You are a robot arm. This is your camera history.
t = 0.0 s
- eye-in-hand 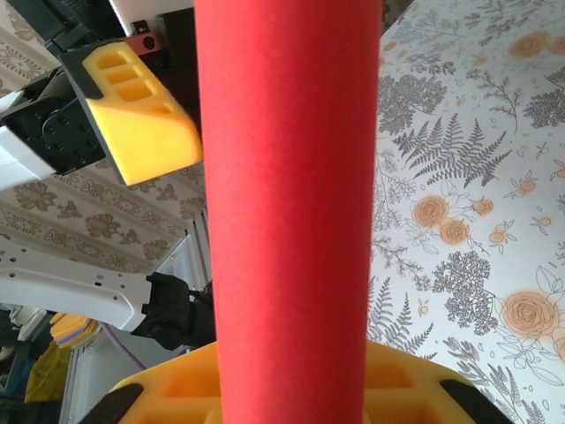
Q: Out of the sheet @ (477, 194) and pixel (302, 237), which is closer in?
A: pixel (302, 237)
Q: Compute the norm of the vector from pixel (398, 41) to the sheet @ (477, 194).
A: 356 mm
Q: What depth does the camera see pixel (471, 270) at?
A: 344 mm
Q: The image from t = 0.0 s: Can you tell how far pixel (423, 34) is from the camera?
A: 562 mm
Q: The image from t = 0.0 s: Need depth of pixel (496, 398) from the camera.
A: 285 mm
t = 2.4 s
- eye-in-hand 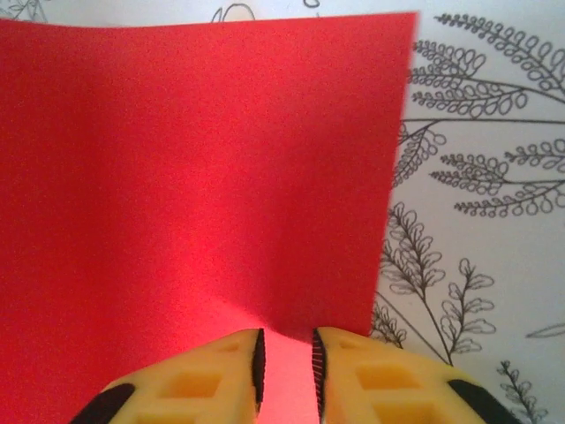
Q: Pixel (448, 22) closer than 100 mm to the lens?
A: yep
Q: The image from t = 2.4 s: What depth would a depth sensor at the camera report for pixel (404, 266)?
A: 77 mm
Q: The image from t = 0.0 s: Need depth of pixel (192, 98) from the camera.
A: 184 mm
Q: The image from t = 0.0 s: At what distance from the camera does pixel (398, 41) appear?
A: 597 mm
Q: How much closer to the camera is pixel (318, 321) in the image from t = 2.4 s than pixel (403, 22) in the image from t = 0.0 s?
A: 523 mm
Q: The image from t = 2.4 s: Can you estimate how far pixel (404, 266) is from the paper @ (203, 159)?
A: 58 mm
